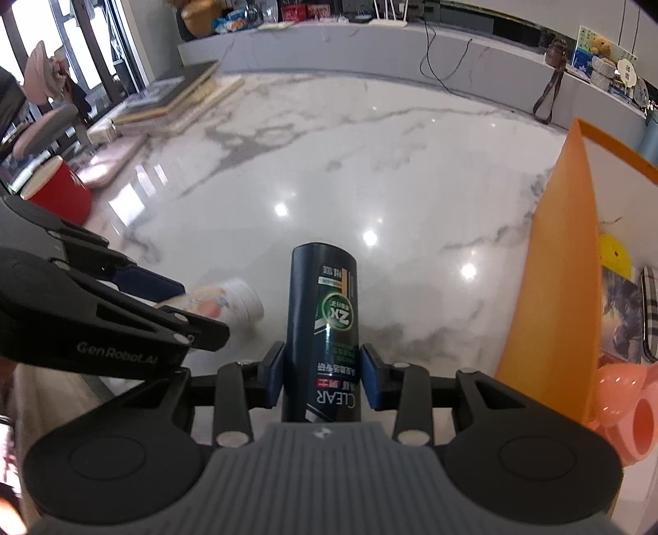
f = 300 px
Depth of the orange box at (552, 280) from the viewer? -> Approximately 5.6 in
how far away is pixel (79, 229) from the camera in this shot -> Approximately 5.7 in
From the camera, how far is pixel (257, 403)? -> Approximately 3.7 in
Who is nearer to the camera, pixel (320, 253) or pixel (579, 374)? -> Pixel (579, 374)
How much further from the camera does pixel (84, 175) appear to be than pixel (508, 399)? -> Approximately 12.2 in
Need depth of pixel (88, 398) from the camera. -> Approximately 7.6 in
